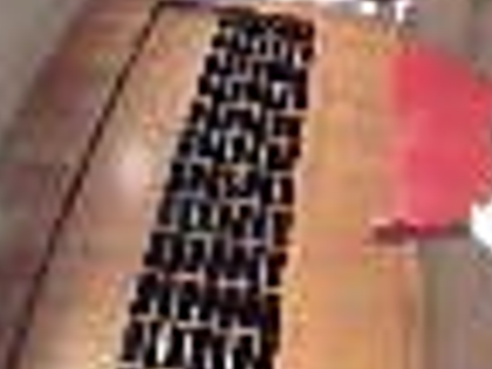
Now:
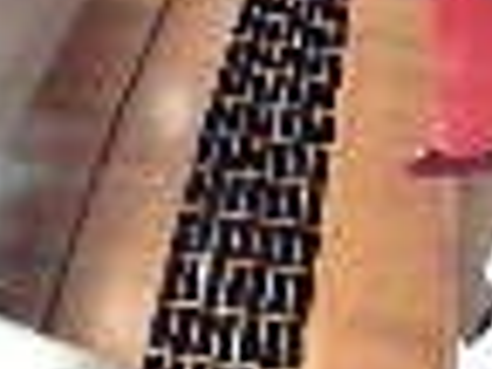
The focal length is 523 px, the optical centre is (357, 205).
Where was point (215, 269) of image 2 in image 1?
[175, 332]
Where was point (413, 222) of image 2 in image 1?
[376, 293]
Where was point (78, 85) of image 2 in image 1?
[40, 141]
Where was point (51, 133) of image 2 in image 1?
[13, 188]
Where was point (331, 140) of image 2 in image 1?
[291, 202]
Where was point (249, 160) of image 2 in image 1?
[209, 222]
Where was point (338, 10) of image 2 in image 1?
[297, 72]
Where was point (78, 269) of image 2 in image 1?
[37, 330]
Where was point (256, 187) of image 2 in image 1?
[216, 249]
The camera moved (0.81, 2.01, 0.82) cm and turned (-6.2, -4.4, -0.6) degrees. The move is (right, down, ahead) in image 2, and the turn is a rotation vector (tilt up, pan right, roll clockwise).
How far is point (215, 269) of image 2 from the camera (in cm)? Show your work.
Same point in image 1: (175, 332)
Lens distortion: too large to triangulate
Estimated depth ≈ 240.6 cm
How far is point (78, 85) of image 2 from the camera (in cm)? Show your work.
Same point in image 1: (40, 141)
Lens distortion: too large to triangulate
Estimated depth ≈ 263.4 cm
